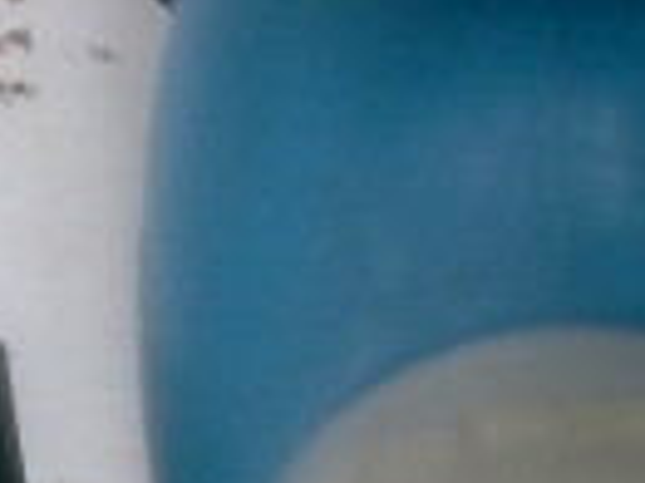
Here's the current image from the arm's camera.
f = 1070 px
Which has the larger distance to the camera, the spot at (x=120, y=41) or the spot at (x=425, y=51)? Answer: The spot at (x=120, y=41).
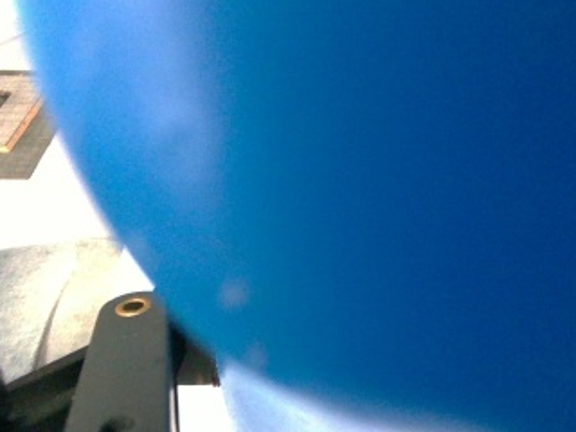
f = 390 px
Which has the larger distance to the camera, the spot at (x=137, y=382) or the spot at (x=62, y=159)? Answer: The spot at (x=62, y=159).
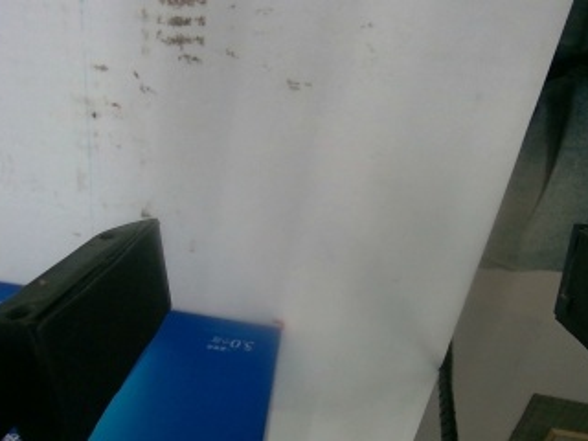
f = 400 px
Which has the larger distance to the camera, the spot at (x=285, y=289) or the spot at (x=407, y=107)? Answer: The spot at (x=285, y=289).
